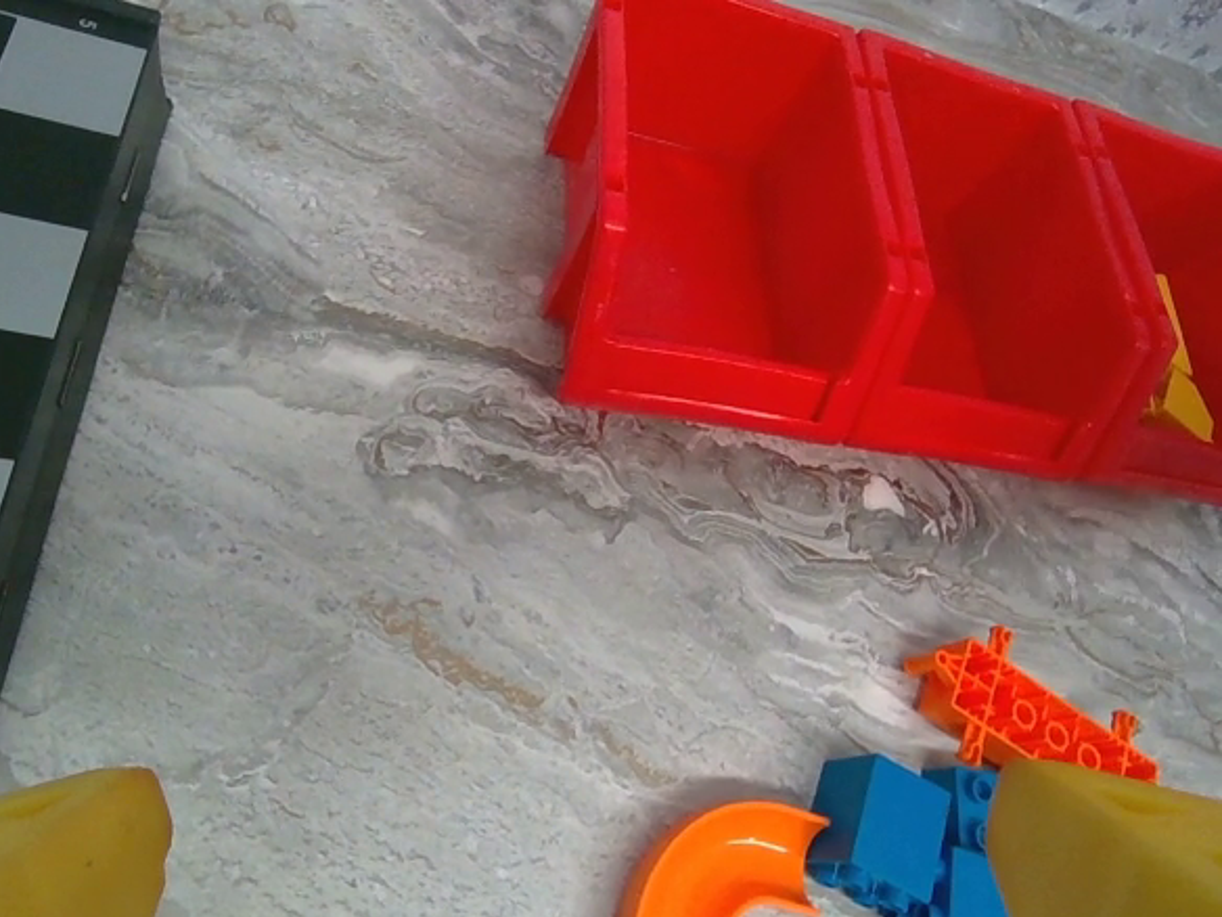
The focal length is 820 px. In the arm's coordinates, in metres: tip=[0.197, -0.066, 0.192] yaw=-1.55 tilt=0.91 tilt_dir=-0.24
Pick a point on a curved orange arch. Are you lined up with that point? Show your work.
Curved orange arch: pixel (735, 857)
Where the gripper would land if lowered straight down: (388, 847)
Gap right in the picture ≈ 0.114 m
Gap up in the picture ≈ -0.003 m
Picture right, in the arm's axes = (cos(yaw), sin(yaw)) = (cos(-1.55), sin(-1.55)) = (0.021, -1.000)
Picture up, in the arm's axes = (-sin(yaw), cos(yaw)) = (1.000, 0.021)
Move = gap right × picture right + gap up × picture up = 0.114 × (0.021, -1.000) + (-0.003) × (1.000, 0.021) = (-0.001, -0.114) m
Target = tip + move = (0.197, -0.066) + (-0.001, -0.114) = (0.196, -0.180) m
Distance to move = √((-0.001)² + (-0.114)²) = 0.114 m
Lined up (within 0.02 m)? 0.114 ≥ 0.02, so no
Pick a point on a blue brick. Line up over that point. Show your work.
Blue brick: pixel (879, 846)
Where the gripper would land if lowered straight down: (388, 847)
Gap right in the picture ≈ 0.157 m
Gap up in the picture ≈ 0.000 m
Picture right, in the arm's axes = (cos(yaw), sin(yaw)) = (cos(-1.55), sin(-1.55)) = (0.021, -1.000)
Picture up, in the arm's axes = (-sin(yaw), cos(yaw)) = (1.000, 0.021)
Move = gap right × picture right + gap up × picture up = 0.157 × (0.021, -1.000) + 0.000 × (1.000, 0.021) = (0.003, -0.157) m
Target = tip + move = (0.197, -0.066) + (0.003, -0.157) = (0.200, -0.223) m
Distance to move = √(0.003² + (-0.157)²) = 0.157 m
Lined up before the move (within 0.02 m)? 0.157 ≥ 0.02, so no
